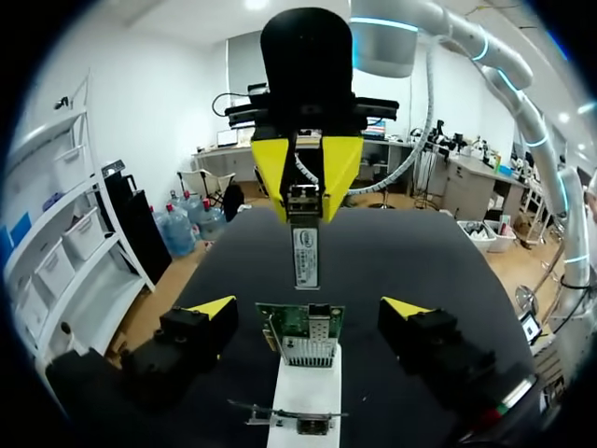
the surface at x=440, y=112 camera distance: 206.2 centimeters
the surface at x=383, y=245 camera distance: 41.8 centimeters
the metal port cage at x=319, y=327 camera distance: 13.4 centimeters
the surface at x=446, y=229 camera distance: 45.8 centimeters
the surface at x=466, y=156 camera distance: 182.4 centimeters
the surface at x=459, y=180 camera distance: 141.2 centimeters
